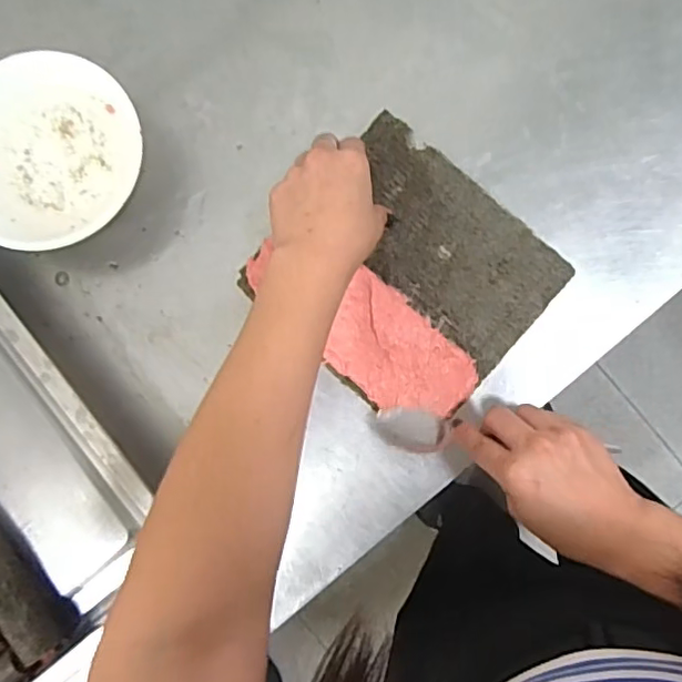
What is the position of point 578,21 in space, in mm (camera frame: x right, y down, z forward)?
(190, -253, 471)

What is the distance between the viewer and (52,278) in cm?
50.9

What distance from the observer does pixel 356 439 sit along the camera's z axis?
1.557ft

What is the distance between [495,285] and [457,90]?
0.158 m

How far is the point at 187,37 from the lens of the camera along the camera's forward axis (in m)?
0.515

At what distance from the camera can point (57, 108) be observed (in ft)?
1.643

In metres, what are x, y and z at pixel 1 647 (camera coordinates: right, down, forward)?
(-0.240, 0.220, 0.474)

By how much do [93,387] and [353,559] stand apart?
0.792 ft

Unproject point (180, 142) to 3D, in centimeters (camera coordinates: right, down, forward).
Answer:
(-12.4, -15.7, 50.6)

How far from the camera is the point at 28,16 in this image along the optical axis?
21.34 inches

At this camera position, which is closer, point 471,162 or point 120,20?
point 471,162

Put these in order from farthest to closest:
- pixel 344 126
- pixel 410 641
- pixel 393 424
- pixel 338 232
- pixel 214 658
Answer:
pixel 410 641 > pixel 344 126 > pixel 393 424 > pixel 338 232 > pixel 214 658

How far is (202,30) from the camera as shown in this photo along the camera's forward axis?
20.22 inches

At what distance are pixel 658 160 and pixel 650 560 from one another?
0.307 metres

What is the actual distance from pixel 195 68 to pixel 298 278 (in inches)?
10.28

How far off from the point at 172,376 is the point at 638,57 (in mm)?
445

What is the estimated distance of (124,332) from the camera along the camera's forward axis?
50.6cm

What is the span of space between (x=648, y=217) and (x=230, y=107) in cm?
34.2

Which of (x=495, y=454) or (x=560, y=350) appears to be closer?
(x=495, y=454)

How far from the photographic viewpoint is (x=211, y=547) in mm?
275

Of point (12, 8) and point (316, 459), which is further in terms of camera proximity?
point (12, 8)

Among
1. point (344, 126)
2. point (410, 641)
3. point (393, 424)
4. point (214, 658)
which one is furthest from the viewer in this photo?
point (410, 641)

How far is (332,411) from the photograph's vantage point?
47.7 centimetres
